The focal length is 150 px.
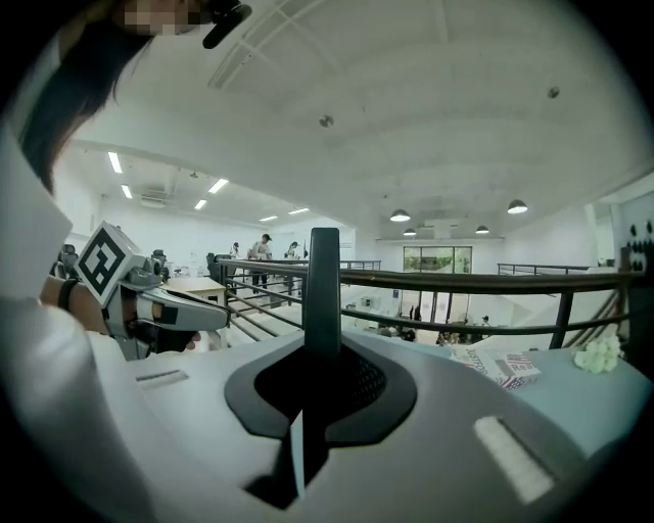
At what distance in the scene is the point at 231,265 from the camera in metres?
1.53

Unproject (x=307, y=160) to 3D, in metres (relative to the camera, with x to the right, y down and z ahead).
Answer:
(-0.388, -1.763, 2.636)

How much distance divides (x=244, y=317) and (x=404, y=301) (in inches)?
242.40

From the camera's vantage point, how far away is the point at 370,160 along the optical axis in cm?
301.1

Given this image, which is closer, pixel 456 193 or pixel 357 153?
pixel 357 153

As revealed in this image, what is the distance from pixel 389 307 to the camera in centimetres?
595.4

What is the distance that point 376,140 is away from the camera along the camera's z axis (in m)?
2.45

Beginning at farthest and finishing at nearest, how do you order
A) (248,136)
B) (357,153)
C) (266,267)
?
1. (357,153)
2. (248,136)
3. (266,267)

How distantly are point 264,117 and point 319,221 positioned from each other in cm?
386.4

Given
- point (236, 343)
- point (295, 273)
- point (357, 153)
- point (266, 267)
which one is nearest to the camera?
point (295, 273)

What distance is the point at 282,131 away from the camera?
2.07 meters

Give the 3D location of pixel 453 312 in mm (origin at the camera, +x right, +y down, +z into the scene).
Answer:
(4665, 2166, 4568)

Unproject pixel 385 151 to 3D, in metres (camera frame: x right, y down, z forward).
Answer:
(1.192, -2.099, 2.701)

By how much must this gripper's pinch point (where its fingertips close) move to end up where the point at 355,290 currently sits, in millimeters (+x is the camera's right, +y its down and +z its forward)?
(832, 1050, 4388)

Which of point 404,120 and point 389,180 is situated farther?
point 389,180

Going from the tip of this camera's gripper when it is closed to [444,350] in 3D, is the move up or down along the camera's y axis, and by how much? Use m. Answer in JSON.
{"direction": "down", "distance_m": 0.281}

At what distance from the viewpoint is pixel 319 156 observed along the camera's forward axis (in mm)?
2797

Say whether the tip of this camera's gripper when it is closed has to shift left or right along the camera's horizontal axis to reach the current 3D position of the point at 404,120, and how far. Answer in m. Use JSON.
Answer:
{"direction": "right", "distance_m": 1.286}

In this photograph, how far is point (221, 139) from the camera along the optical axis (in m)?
1.47

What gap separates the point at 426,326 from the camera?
0.56 m

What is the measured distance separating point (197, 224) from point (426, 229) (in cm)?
831.2

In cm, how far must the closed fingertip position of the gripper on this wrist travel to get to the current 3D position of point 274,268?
105.3

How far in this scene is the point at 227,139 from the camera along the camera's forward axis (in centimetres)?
152.7

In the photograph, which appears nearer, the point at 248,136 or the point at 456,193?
the point at 248,136

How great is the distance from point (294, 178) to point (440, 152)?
3.02 m

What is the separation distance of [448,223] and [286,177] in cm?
518.6

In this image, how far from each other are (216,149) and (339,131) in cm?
203.3
